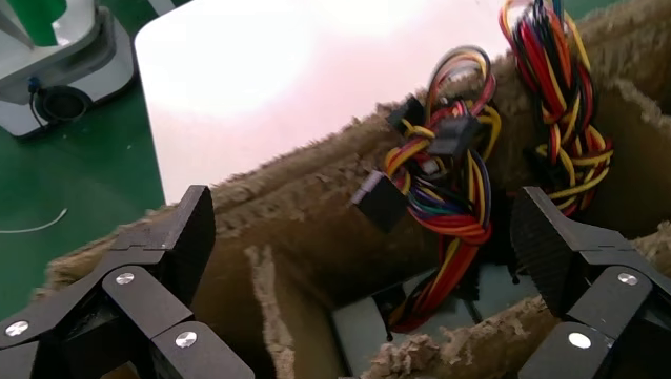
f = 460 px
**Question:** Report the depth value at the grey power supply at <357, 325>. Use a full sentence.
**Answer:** Relative to the camera, the grey power supply at <357, 325> sits at a depth of 27.7 cm.

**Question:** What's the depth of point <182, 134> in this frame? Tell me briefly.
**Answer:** The depth of point <182, 134> is 64.5 cm.

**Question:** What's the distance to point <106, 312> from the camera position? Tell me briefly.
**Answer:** The distance between the lens and point <106, 312> is 9.5 cm.

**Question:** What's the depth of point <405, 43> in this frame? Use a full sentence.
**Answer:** From where the picture was taken, point <405, 43> is about 61.1 cm away.

